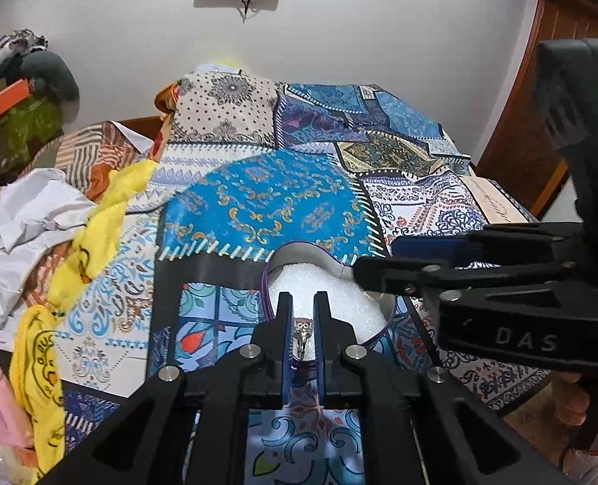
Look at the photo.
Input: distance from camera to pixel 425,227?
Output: 0.28 m.
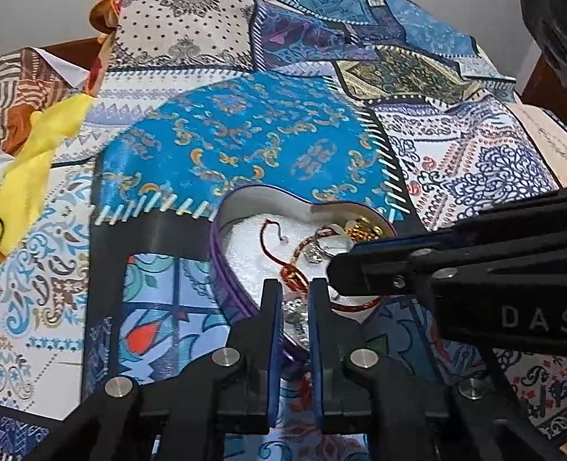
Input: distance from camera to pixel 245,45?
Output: 0.49 m.
